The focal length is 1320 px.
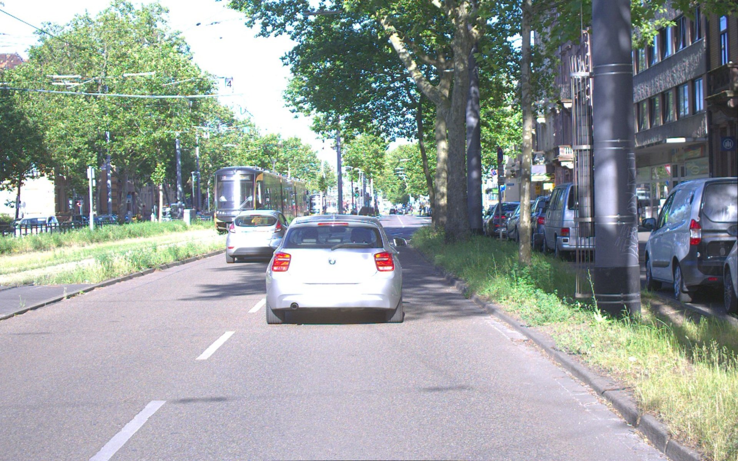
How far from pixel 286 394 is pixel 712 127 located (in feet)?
138

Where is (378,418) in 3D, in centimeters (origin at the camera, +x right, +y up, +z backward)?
(9, -142, -973)

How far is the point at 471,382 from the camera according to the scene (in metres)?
11.5

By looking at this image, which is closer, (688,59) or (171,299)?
(171,299)

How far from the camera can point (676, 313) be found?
16468 millimetres

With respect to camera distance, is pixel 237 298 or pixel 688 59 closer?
pixel 237 298

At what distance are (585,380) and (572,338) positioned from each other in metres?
2.50

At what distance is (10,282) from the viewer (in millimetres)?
25515

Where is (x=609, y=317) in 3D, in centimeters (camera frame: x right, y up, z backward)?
(282, -105, -1527)

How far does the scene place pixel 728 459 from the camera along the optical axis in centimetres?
689

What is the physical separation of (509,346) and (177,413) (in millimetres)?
5066

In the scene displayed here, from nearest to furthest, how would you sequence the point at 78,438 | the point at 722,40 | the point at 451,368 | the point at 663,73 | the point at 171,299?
the point at 78,438, the point at 451,368, the point at 171,299, the point at 722,40, the point at 663,73

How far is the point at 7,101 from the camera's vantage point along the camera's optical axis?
74721mm

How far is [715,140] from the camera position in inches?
1977

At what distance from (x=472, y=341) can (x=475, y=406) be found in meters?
4.56

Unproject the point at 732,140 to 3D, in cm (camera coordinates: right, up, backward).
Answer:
(1354, 315, -4876)

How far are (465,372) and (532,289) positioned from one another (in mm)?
6006

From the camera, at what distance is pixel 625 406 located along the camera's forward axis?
9.56 metres

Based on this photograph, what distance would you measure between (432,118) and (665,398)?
55.2 meters

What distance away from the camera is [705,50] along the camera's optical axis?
51090 mm

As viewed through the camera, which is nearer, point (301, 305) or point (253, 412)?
point (253, 412)

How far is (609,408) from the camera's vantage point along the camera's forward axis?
9857mm

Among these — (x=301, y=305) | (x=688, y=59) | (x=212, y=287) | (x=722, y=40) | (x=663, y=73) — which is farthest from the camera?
(x=663, y=73)
